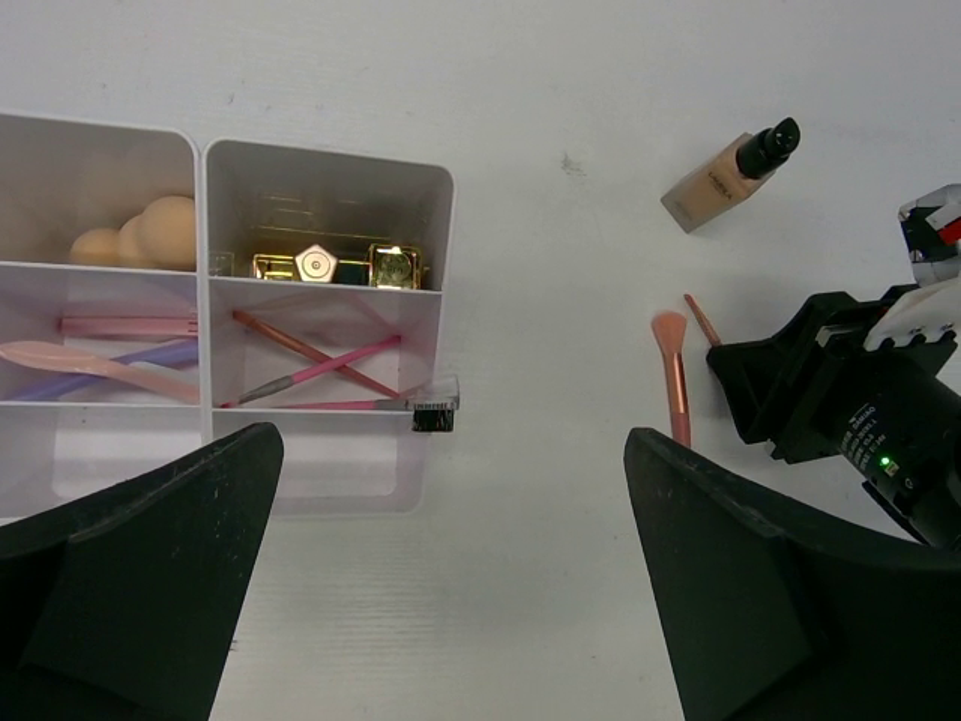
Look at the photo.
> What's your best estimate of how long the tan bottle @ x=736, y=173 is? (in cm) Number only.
9.6
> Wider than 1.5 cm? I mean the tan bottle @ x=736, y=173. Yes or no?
Yes.
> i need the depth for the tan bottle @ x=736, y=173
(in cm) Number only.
34.3
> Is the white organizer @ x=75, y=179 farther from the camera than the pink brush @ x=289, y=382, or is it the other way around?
pink brush
